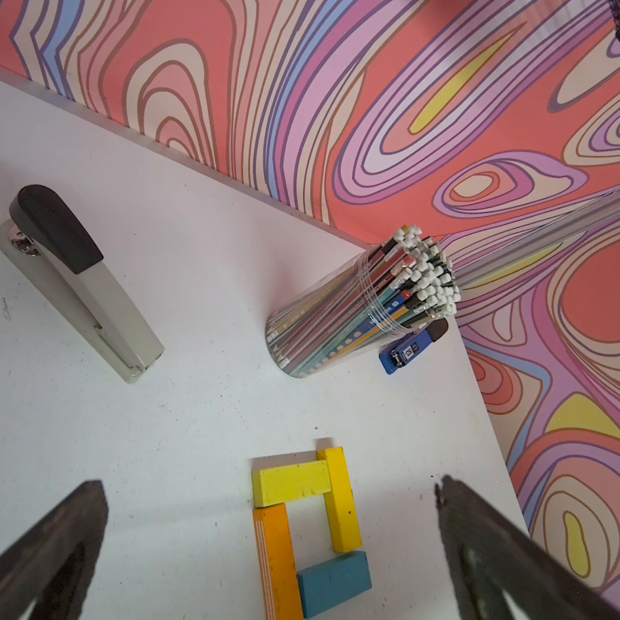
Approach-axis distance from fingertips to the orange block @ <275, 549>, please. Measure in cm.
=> 11.3 centimetres
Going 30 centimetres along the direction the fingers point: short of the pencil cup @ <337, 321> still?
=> No
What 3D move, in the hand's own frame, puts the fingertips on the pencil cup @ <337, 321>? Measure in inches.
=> 2.5 inches to the right, 2.8 inches down, 8.7 inches forward
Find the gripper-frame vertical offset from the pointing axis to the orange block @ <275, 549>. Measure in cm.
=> 21.9 centimetres down
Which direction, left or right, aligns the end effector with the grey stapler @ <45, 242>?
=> Left
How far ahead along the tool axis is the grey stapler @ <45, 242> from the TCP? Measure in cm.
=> 16.6 centimetres
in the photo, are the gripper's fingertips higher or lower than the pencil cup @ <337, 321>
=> Lower
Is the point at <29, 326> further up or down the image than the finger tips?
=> Up
